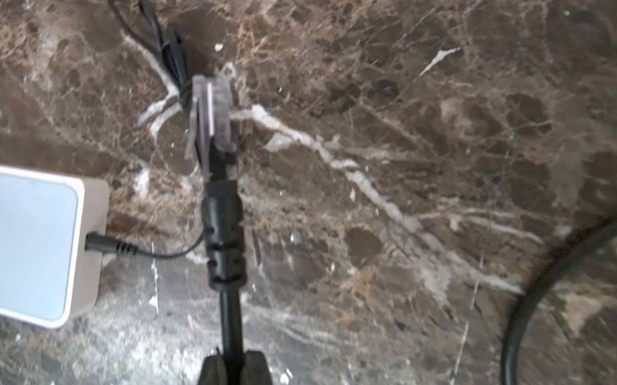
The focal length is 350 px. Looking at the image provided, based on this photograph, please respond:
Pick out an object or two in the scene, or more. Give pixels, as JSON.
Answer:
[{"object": "clear plug", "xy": [211, 113]}]

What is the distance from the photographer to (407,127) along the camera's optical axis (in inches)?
6.63

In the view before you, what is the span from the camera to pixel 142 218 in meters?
0.172

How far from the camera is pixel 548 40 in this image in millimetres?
166

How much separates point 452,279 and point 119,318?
16.2 cm

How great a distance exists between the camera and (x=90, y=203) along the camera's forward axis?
0.156 metres

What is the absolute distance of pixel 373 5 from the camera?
0.167 meters

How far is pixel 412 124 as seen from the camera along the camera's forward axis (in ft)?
0.552

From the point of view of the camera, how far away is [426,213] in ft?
0.554

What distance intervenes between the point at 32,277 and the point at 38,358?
0.184 feet

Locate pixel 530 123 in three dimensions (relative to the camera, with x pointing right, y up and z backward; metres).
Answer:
(0.089, 0.028, -0.167)

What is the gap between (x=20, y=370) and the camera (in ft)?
0.578

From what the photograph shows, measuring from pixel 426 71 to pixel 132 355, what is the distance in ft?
0.638

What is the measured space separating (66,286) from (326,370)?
5.06 inches

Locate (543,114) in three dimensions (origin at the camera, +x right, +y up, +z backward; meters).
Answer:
(0.094, 0.031, -0.167)
